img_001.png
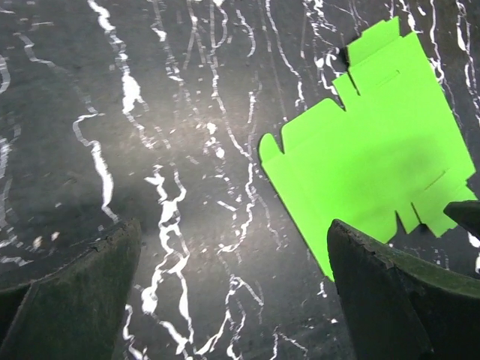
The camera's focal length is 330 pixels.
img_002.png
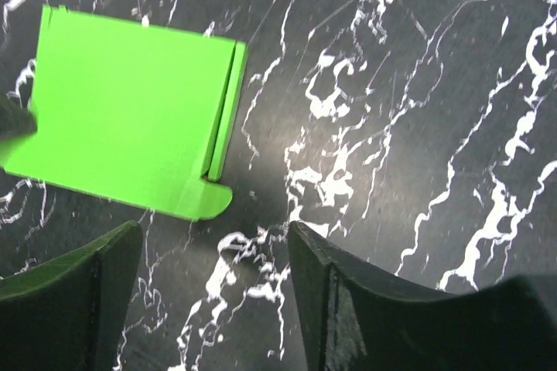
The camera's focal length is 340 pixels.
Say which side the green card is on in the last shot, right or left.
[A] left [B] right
[A] left

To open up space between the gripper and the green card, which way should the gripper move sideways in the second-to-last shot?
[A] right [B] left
[B] left

